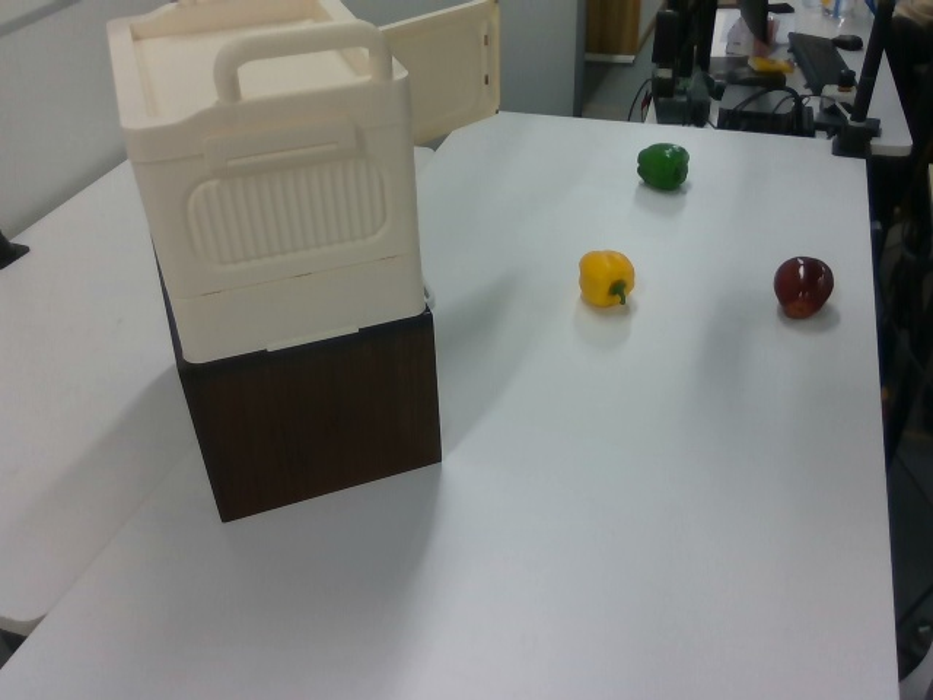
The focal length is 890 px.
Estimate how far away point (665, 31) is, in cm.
104.1
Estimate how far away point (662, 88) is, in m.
1.091
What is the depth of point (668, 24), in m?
1.036
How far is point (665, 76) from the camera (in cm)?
108.3
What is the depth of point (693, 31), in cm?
112.3
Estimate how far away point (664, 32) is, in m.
1.046
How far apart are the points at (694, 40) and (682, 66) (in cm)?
3.9
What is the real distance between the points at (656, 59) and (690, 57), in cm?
12.1
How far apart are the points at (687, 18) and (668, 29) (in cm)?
5.1
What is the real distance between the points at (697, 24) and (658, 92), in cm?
10.3
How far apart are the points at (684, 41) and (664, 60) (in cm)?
4.0
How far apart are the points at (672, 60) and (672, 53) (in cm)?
0.8
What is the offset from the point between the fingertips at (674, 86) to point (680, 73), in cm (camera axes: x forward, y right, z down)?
3.2, 1.5, -2.7
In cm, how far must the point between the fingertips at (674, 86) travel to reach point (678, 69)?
4.6
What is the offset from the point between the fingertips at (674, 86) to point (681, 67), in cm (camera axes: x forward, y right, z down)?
2.7, 1.6, -3.3
